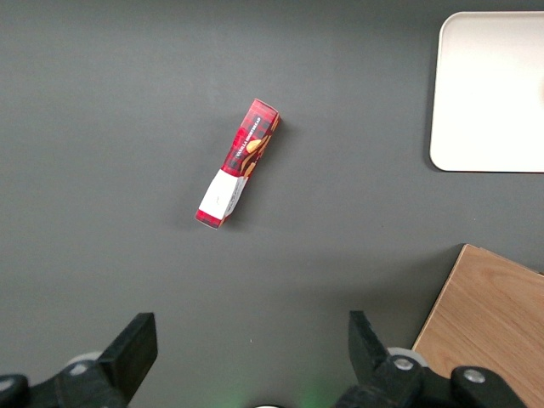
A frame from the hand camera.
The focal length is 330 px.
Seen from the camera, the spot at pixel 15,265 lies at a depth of 649 millimeters.
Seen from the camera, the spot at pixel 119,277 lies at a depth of 645 millimeters.
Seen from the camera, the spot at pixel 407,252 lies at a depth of 620 millimeters.
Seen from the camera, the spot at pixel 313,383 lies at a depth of 662 millimeters.
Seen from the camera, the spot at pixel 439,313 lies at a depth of 598 millimeters.
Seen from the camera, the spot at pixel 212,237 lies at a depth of 628 millimeters.
